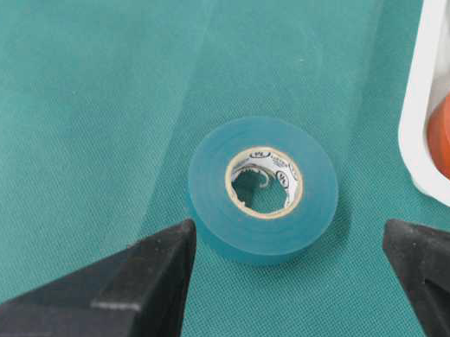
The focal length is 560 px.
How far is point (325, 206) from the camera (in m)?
0.26
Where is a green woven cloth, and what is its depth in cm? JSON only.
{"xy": [76, 107], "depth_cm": 28.4}
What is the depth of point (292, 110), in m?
0.30
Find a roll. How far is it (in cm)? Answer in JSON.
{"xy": [271, 147], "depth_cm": 26.9}
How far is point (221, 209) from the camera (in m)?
0.25
